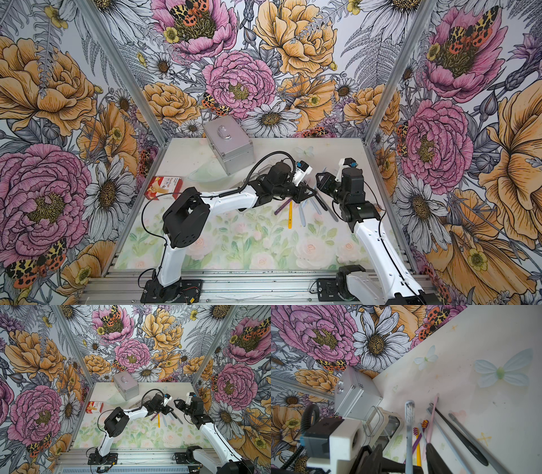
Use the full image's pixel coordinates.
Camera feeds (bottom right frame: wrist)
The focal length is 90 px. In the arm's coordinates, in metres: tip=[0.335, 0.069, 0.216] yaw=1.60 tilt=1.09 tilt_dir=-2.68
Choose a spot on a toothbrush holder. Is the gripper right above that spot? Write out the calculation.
Toothbrush holder: at (395, 420)
Going straight down, the gripper lands at: (456, 446)
Gap right in the picture ≈ -0.182 m
Gap up in the picture ≈ 0.076 m
Picture right, in the arm's axes = (cos(yaw), sin(yaw)) = (cos(1.60), sin(1.60)) = (-0.029, 1.000)
Picture up, in the arm's axes = (-sin(yaw), cos(yaw)) = (-1.000, -0.029)
Move = gap right × picture right + gap up × picture up = -0.182 × (-0.029, 1.000) + 0.076 × (-1.000, -0.029) = (-0.071, -0.184) m
Target = tip + move = (0.335, 0.069) + (-0.071, -0.184) = (0.264, -0.115) m
Distance to move = √((-0.071)² + (-0.184)²) = 0.197 m
Lined up (within 0.02 m)? 0.197 ≥ 0.02, so no
